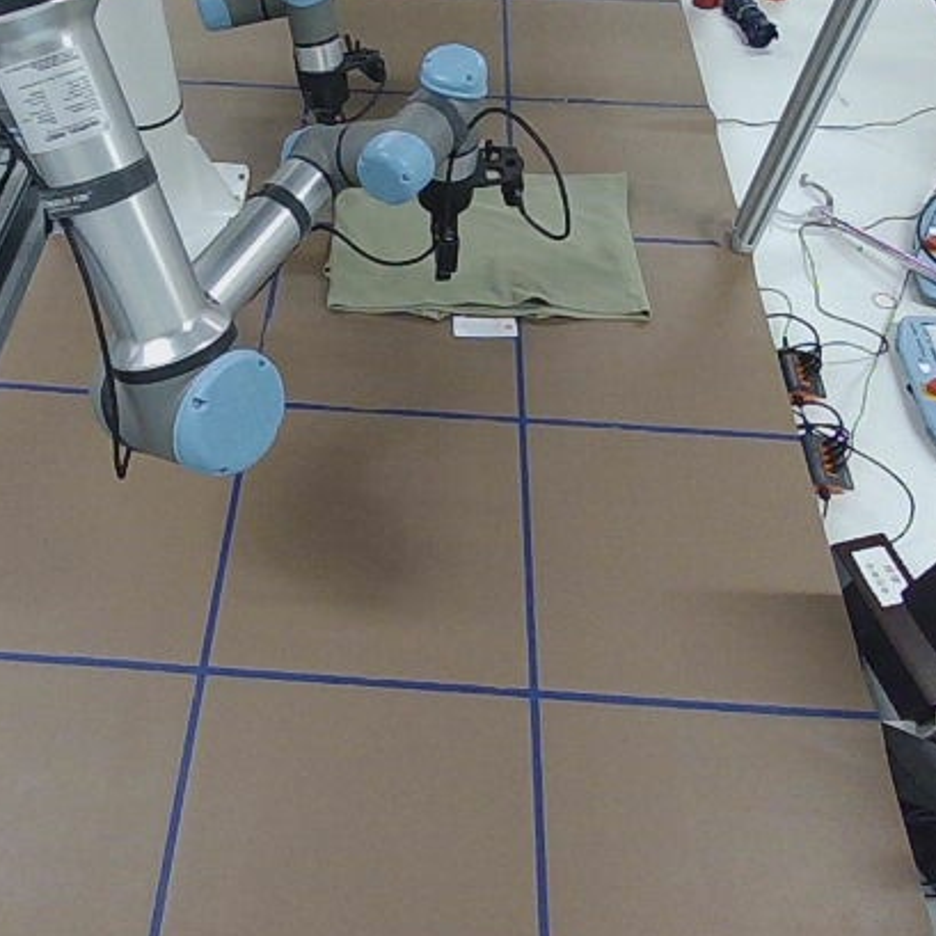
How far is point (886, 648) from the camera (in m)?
1.084
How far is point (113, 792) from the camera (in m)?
0.942
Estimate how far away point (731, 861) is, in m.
0.903
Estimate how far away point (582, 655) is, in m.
1.034
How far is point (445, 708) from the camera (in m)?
0.994
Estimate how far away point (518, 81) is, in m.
1.736
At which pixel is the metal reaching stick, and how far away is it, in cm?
(861, 241), 160.5 cm
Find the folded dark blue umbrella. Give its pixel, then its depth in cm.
(738, 3), 204.1 cm
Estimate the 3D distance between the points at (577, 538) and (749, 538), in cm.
22.9
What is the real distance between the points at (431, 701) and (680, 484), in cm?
47.3
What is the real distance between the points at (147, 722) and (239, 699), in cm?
10.8
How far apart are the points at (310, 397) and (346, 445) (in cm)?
10.4
